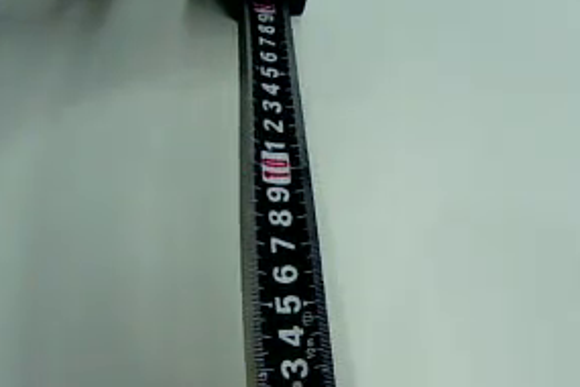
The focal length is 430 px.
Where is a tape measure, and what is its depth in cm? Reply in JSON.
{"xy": [290, 355], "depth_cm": 12.3}
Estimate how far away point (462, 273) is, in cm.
14.6
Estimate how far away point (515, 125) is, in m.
0.172
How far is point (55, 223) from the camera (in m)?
0.158
